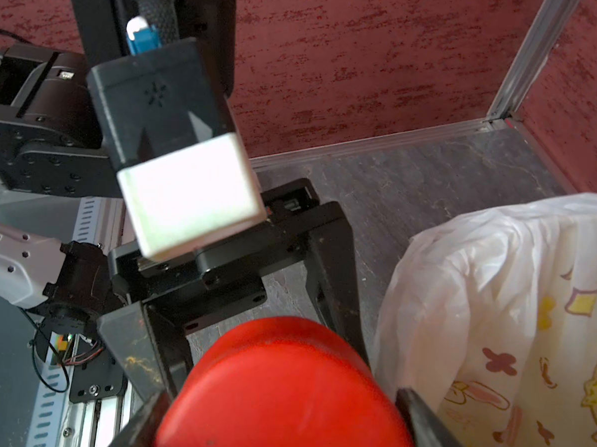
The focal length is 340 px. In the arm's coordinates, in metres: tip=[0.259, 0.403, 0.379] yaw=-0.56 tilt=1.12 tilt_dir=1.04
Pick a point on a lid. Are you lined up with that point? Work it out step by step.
Lid: at (287, 436)
Spot straight below the gripper: (279, 414)
Offset right in the picture ≈ 0.003 m
Offset up in the picture ≈ -0.008 m
Picture right, in the arm's axes = (cos(yaw), sin(yaw)) = (cos(-0.56), sin(-0.56)) = (0.847, -0.531)
Picture up, in the arm's axes = (-sin(yaw), cos(yaw)) = (0.531, 0.847)
Move = offset right · picture right + offset up · picture up = 0.003 · (0.847, -0.531) + (-0.008) · (0.531, 0.847) = (-0.002, -0.008) m
Goal = tip + move = (0.259, 0.403) + (-0.002, -0.008) = (0.257, 0.395) m
Length of the move = √((-0.002)² + (-0.008)²) = 0.008 m
Lined up (within 0.02 m)? 0.008 < 0.02, so yes
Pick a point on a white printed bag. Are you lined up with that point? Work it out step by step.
White printed bag: at (582, 344)
Spot straight below the gripper: (279, 414)
Offset right in the picture ≈ 0.195 m
Offset up in the picture ≈ 0.061 m
Picture right, in the arm's axes = (cos(yaw), sin(yaw)) = (cos(-0.56), sin(-0.56)) = (0.847, -0.531)
Picture up, in the arm's axes = (-sin(yaw), cos(yaw)) = (0.531, 0.847)
Move = offset right · picture right + offset up · picture up = 0.195 · (0.847, -0.531) + 0.061 · (0.531, 0.847) = (0.198, -0.052) m
Goal = tip + move = (0.259, 0.403) + (0.198, -0.052) = (0.457, 0.351) m
Length of the move = √(0.198² + (-0.052)²) = 0.205 m
Lined up (within 0.02 m)? 0.205 ≥ 0.02, so no
